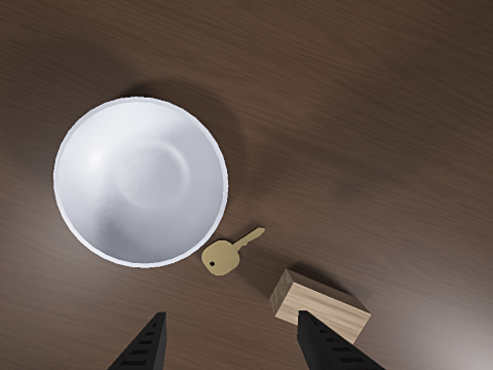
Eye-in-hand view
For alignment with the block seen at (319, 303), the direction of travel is right.
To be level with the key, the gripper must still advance 95 mm.
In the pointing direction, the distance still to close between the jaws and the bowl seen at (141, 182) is 93 mm.
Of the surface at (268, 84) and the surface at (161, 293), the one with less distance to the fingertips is the surface at (161, 293).
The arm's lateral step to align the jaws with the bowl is 58 mm to the left.
